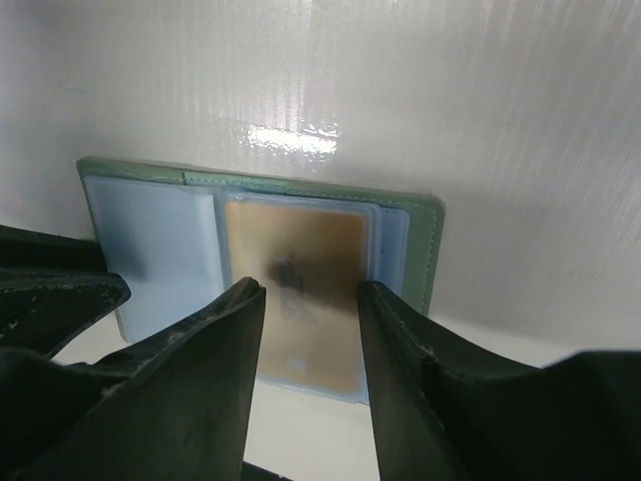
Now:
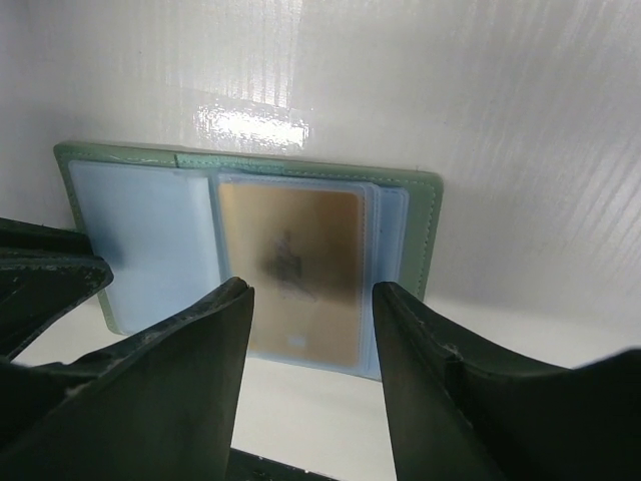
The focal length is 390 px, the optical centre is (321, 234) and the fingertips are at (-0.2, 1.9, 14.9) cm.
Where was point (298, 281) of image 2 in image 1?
[300, 302]
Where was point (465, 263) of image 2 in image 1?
[474, 287]
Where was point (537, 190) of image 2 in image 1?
[560, 216]
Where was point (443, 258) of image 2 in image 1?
[449, 281]
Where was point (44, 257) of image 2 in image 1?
[61, 276]
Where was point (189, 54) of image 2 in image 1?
[204, 83]
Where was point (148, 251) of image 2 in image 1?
[158, 265]
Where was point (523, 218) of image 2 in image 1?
[544, 245]
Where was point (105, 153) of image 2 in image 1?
[121, 169]
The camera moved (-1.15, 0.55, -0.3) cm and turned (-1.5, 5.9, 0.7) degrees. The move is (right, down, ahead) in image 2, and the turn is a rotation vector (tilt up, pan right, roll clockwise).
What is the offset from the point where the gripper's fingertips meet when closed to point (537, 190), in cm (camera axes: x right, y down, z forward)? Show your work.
Match in image 1: (560, 216)
Lens distortion: small
Corrected for the turn = (560, 216) rotated by (1.5, -5.9, -0.7) degrees = (508, 204)
Shift in x = 508 - 537 = -29 px
Pixels from centre = 508 - 321 = 187 px
Depth = (focal length × move right - pixels from centre × move ahead) / shift = (390 × (-1.15) - 187 × (-0.3)) / (-29) = (-448.5 - (-56.1)) / (-29) = -392.4 / (-29) = 13.5 cm
Right of the camera = (x - centre x) × depth / focal length = (537 - 321) × 13.5 / 390 = 7.5 cm
Down from the camera = (y - centre y) × depth / focal length = (190 - 234) × 13.5 / 390 = -1.5 cm
From the fingertips = (right, down, depth) - fingertips = (7.5, -1.5, 13.5) - (-0.2, 1.9, 14.9) = (7.7, -3.4, -1.4) cm
Between the fingers? no
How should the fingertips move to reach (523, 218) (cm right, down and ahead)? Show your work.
Match in image 1: (544, 245)
Lens distortion: small
Corrected for the turn = (544, 245) rotated by (1.5, -5.9, -0.7) degrees = (493, 232)
Shift in x = 493 - 523 = -30 px
Pixels from centre = 493 - 321 = 172 px
Depth = (focal length × move right - pixels from centre × move ahead) / shift = (390 × (-1.15) - 172 × (-0.3)) / (-30) = (-448.5 - (-51.6)) / (-30) = -396.9 / (-30) = 13.2 cm
Right of the camera = (x - centre x) × depth / focal length = (523 - 321) × 13.2 / 390 = 6.8 cm
Down from the camera = (y - centre y) × depth / focal length = (218 - 234) × 13.2 / 390 = -0.5 cm
From the fingertips = (right, down, depth) - fingertips = (6.8, -0.5, 13.2) - (-0.2, 1.9, 14.9) = (7.0, -2.4, -1.7) cm
Between the fingers? no
